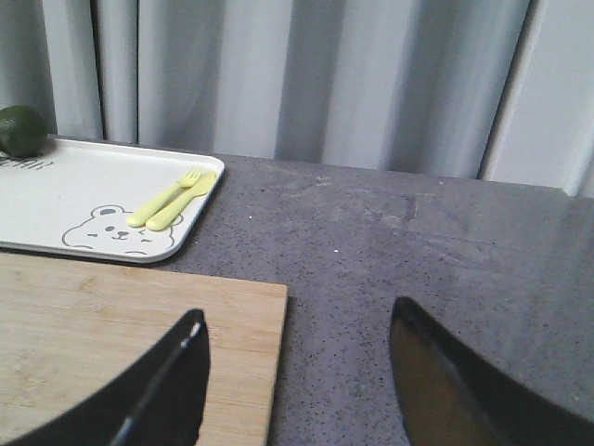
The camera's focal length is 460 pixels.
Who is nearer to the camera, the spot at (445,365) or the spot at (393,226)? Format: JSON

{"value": "spot at (445,365)"}

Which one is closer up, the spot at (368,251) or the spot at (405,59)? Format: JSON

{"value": "spot at (368,251)"}

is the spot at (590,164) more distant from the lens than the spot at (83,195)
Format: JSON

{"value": true}

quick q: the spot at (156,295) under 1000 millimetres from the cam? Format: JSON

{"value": true}

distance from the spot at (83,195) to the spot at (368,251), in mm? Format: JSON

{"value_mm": 347}

